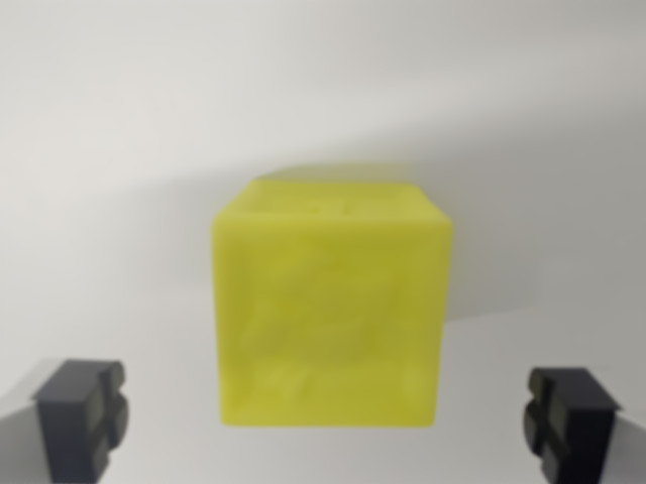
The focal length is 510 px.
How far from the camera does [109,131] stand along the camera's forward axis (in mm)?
156

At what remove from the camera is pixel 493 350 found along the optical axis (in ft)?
0.578

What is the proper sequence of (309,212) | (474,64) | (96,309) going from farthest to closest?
(96,309)
(474,64)
(309,212)

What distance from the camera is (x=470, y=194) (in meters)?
0.160

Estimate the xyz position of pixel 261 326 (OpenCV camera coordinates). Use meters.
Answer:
(-0.016, 0.019, 0.116)

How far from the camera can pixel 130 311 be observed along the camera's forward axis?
0.174 m

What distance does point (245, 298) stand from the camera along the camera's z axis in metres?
0.114

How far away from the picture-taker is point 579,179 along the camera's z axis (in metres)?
0.159

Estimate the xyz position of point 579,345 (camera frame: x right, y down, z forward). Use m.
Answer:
(0.085, 0.035, 0.175)

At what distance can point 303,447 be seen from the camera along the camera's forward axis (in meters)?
0.188

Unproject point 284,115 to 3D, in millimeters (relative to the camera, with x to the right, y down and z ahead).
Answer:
(-14, -39, 154)

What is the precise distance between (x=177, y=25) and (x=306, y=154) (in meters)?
0.051

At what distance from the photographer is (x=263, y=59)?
0.149 m

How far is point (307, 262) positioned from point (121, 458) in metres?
0.130

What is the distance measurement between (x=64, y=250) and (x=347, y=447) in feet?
0.393

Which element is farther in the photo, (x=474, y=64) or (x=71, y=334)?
(x=71, y=334)

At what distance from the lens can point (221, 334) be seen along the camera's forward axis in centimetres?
11.7

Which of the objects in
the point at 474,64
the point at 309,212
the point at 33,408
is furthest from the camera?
the point at 474,64

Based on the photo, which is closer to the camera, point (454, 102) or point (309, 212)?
point (309, 212)

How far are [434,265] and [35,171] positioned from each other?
126 mm

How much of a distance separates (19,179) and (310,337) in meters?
0.110

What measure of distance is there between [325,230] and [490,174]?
72 millimetres

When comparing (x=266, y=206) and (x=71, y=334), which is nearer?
(x=266, y=206)
